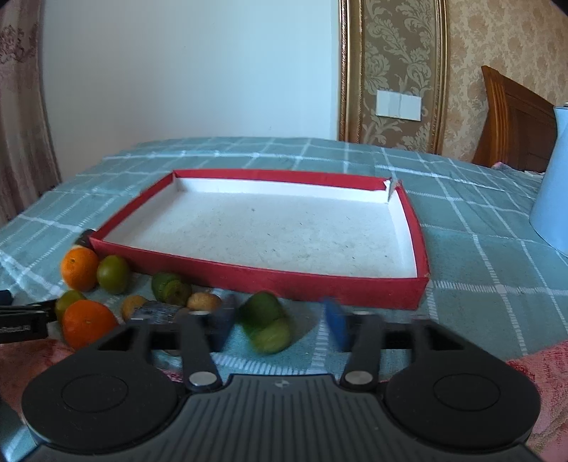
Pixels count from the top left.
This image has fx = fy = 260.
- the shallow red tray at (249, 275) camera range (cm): 18.4
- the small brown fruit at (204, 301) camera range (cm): 16.8
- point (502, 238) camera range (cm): 25.6
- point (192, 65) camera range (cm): 71.0
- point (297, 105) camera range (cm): 80.6
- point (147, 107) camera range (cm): 77.0
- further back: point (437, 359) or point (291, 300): point (291, 300)
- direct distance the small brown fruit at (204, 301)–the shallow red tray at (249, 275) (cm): 3.6
